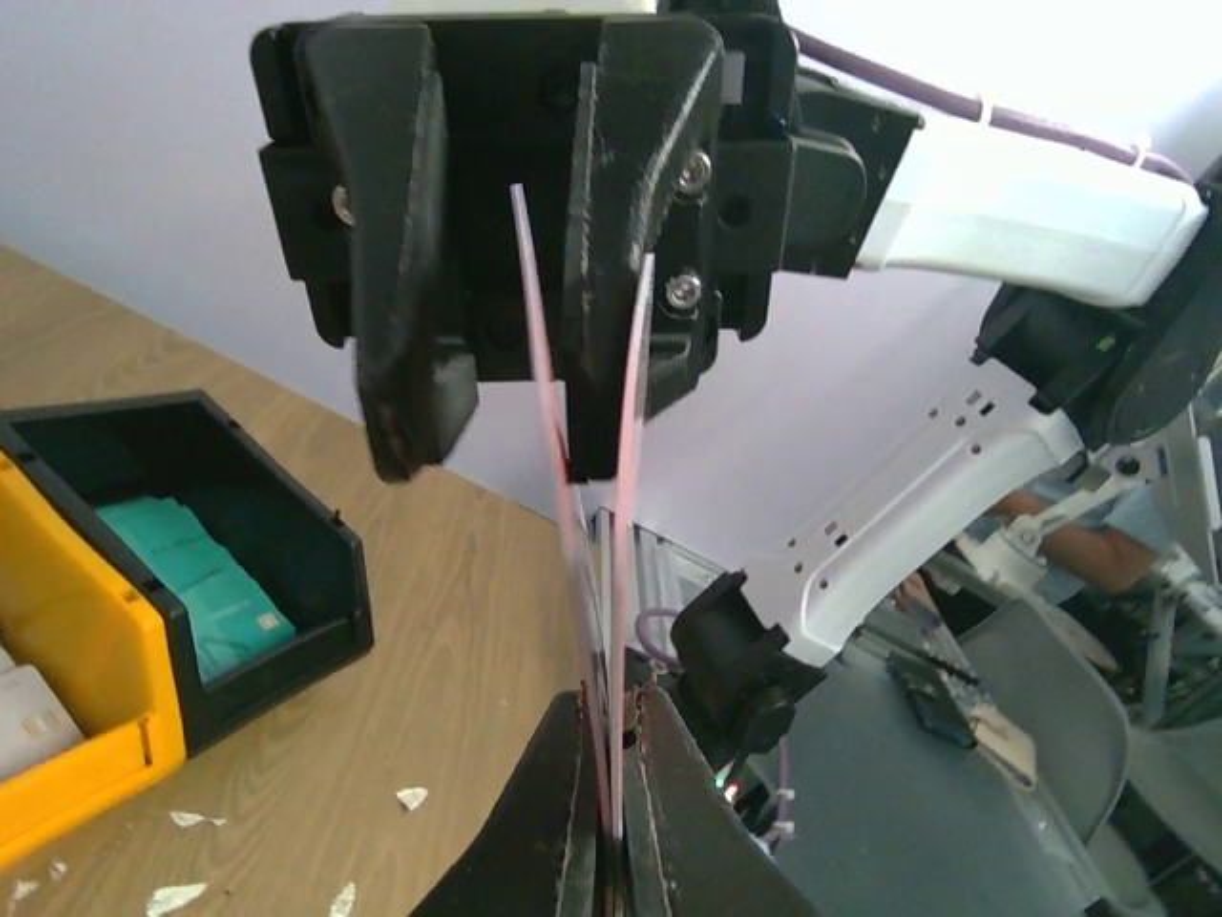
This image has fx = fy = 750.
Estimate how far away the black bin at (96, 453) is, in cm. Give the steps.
True span ~ 18.5 cm
Opposite edges: (122, 399), (299, 689)
Span in pixels = sqrt((299 - 122)**2 + (689 - 399)**2) = 340 px
Depth = focal length * true span / span in pixels = 750 * 18.5 / 340 = 40.8 cm
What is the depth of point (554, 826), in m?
0.06
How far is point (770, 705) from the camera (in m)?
0.43
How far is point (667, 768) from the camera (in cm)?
7.0
